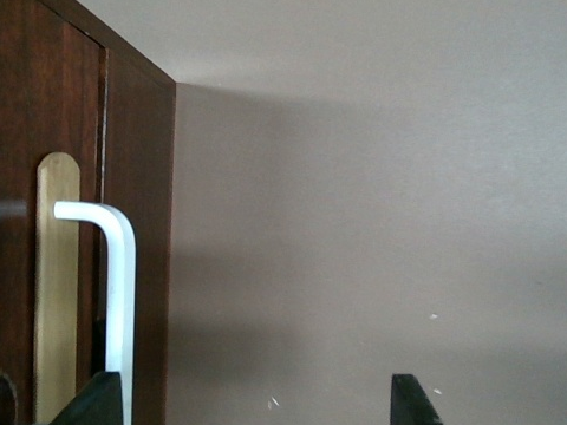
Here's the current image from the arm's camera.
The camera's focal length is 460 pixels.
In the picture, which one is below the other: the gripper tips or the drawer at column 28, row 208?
the gripper tips

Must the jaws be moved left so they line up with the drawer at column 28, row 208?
yes

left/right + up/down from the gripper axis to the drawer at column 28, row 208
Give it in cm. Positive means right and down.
[-9.1, -6.7]

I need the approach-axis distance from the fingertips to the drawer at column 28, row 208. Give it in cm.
2.2

